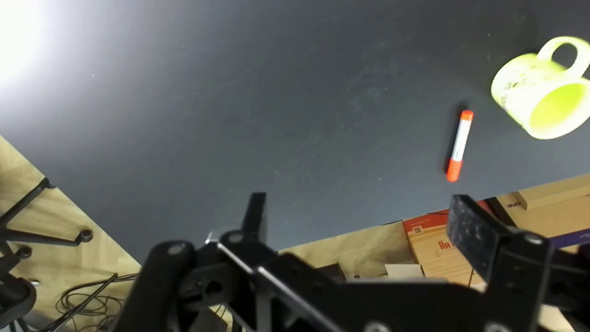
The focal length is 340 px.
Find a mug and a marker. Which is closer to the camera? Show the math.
Mug: at (539, 90), depth ~ 42.8 cm
Marker: at (455, 163), depth ~ 59.2 cm
Compare the depths: 42.8 < 59.2
Closer: mug
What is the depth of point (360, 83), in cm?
50.5
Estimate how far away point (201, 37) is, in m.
0.457
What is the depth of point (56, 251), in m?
1.858
